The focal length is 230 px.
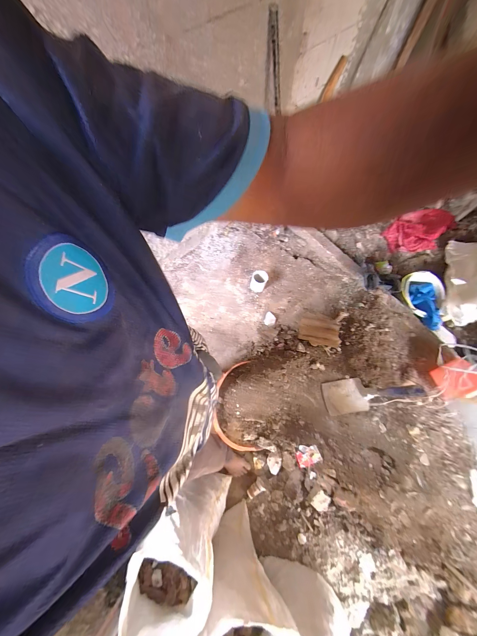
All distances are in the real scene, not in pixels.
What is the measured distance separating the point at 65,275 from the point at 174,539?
844 millimetres

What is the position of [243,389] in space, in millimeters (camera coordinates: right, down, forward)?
(28, 365, 1157)

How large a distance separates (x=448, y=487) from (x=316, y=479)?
22.23 inches

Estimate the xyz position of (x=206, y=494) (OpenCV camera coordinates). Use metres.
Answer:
(-0.126, 0.701, 0.897)

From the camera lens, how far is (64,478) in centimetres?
15.7

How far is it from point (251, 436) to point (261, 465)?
16.8 cm

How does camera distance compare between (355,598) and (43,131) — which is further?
(355,598)

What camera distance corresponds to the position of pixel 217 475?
1089mm

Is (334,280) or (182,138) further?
(334,280)

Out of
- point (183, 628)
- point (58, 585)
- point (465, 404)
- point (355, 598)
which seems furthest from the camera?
point (355, 598)

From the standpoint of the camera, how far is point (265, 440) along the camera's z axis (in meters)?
1.118

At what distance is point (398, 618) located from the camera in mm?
934

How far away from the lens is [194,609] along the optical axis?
58.4 cm

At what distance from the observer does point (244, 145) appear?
15.7 centimetres

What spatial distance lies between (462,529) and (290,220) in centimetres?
151.5

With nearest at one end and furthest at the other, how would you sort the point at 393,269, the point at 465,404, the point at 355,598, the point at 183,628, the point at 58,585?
the point at 58,585, the point at 465,404, the point at 183,628, the point at 355,598, the point at 393,269

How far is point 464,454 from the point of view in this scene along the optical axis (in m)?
1.056

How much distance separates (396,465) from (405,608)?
556 mm

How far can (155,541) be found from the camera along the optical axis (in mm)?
646

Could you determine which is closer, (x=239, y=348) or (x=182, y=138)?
(x=182, y=138)

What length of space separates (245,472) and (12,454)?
1.247 metres

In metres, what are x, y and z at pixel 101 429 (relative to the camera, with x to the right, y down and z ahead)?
(-0.116, 0.095, 0.191)

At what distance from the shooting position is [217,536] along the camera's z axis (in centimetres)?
92.0
